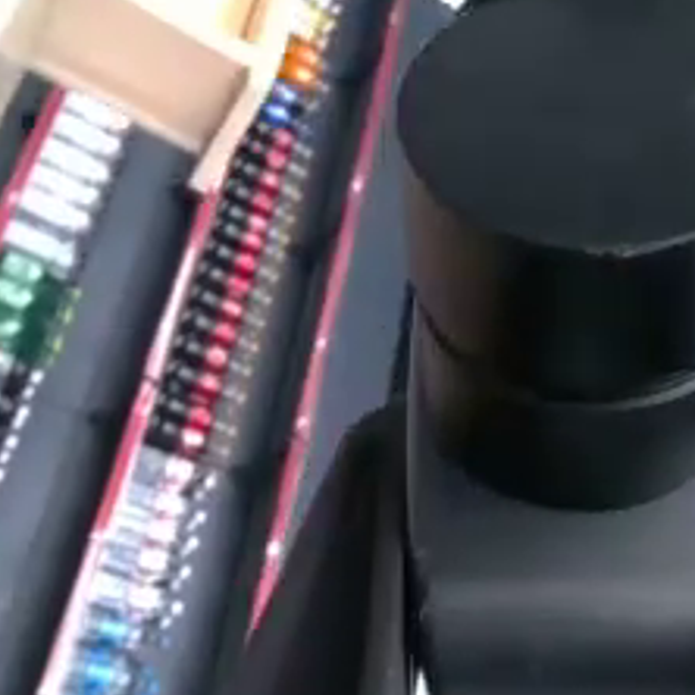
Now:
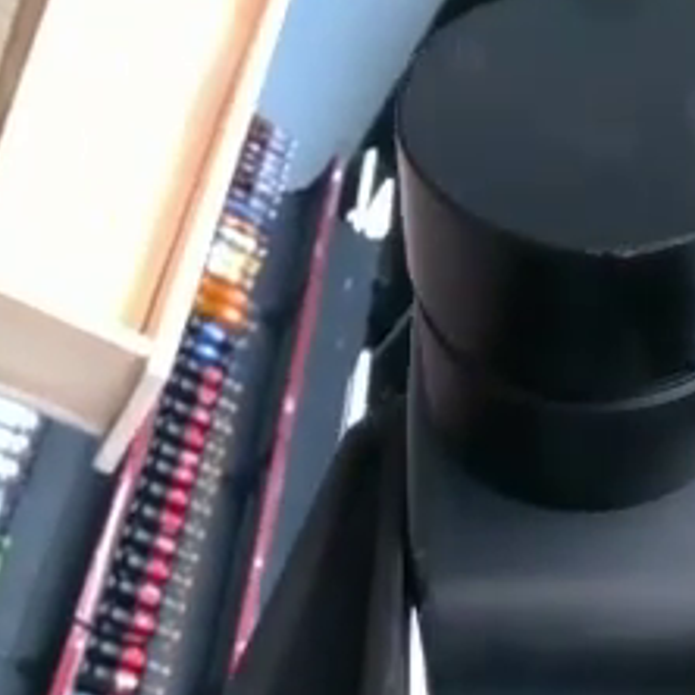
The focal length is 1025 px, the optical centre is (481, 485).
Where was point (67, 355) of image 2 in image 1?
[168, 61]
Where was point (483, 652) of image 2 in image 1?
on the gripper
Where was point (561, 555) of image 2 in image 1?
moved
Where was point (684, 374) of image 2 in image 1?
on the gripper
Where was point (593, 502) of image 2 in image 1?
on the gripper
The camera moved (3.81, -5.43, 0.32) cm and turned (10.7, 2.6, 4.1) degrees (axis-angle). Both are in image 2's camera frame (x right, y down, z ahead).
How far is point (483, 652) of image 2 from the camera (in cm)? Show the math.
In image 1: it moves with the camera, so can't triangulate
Depth ~ 9.8 cm
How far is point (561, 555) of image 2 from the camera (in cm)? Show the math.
In image 1: it moved, so can't triangulate
Depth ~ 9.9 cm
